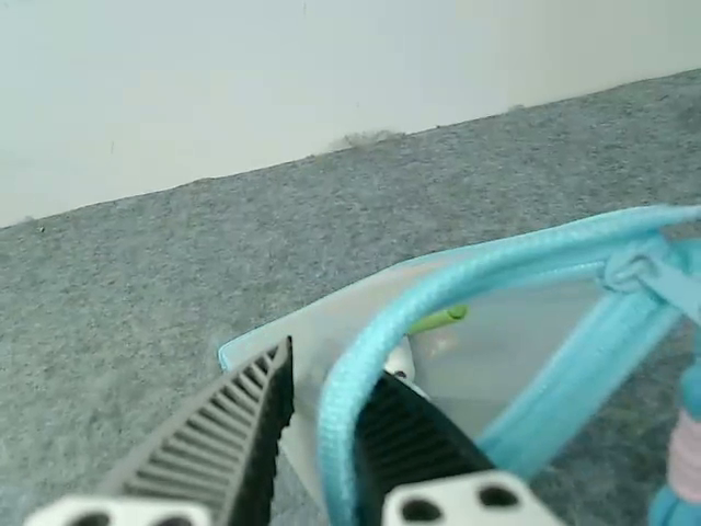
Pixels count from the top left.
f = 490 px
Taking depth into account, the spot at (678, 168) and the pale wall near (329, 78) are 29.1 centimeters apart.
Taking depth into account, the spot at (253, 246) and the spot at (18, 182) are 25.1 centimeters apart.
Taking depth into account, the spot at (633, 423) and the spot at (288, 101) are 37.0 centimeters apart.
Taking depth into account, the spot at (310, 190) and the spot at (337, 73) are 10.9 centimeters apart.
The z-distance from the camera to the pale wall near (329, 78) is 44.9 centimeters.
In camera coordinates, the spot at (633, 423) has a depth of 23.1 centimeters.
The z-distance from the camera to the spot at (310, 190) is 43.7 centimeters.
